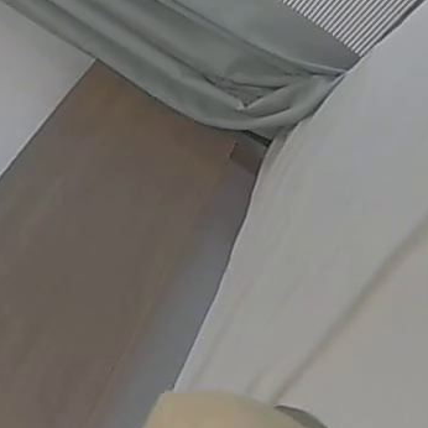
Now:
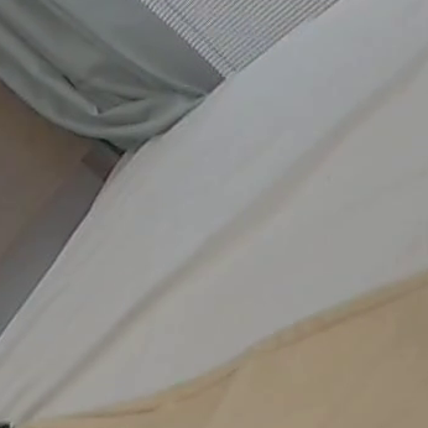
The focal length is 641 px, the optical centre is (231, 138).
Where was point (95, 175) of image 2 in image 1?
[245, 167]
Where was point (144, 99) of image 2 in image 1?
[285, 86]
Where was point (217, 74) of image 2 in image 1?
[351, 52]
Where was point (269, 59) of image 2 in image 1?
[406, 32]
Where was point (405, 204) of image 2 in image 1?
out of view
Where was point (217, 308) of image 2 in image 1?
out of view
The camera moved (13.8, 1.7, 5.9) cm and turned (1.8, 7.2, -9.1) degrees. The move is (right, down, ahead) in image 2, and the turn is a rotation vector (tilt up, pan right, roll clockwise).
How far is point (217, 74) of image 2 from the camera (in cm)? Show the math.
Match in image 1: (351, 52)
Lens distortion: small
With the camera's turn undone = (351, 52) rotated by (-1.8, -7.2, 9.1) degrees = (279, 87)
Disparity in x = 279 − 217 = 62 px
Pixels from centre = 279 − 231 = 48 px
Depth = (focal length × move right − pixels from centre × move ahead) / disparity = (641 × 13.8 − 48 × 5.9) / 62 = (8845.8 − 283.2) / 62 = 8562.6 / 62 = 138.1 cm
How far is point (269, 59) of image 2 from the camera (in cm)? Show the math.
Match in image 1: (406, 32)
Lens distortion: too large to triangulate
Estimated depth ≈ 114.0 cm
